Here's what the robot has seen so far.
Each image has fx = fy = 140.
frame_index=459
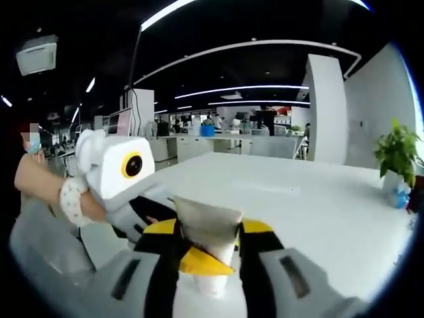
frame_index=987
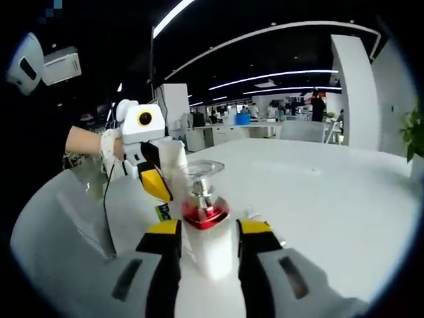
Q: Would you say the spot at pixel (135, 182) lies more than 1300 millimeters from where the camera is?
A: No.
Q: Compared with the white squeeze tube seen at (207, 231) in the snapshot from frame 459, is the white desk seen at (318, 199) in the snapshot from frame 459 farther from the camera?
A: Yes.
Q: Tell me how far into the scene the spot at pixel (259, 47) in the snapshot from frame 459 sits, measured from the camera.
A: It's roughly 2019 millimeters from the lens.
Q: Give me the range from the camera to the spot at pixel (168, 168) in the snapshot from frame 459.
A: I'd estimate 820 millimeters.
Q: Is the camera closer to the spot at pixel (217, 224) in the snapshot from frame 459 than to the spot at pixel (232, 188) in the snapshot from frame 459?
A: Yes.
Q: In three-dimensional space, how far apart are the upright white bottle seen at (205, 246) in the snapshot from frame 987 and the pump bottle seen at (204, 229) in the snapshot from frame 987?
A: Looks like 27 millimeters.
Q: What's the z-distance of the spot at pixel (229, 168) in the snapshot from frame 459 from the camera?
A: Its depth is about 810 millimeters.
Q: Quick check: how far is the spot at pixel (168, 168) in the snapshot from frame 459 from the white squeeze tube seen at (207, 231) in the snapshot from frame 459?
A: I'd say 761 millimeters.
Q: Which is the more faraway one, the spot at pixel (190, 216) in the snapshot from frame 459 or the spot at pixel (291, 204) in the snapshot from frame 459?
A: The spot at pixel (291, 204) in the snapshot from frame 459 is more distant.
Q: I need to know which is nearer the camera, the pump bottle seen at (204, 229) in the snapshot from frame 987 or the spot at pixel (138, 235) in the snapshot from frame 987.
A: The pump bottle seen at (204, 229) in the snapshot from frame 987, by the look of it.
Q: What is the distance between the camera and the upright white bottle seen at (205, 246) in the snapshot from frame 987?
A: 114 millimeters or so.
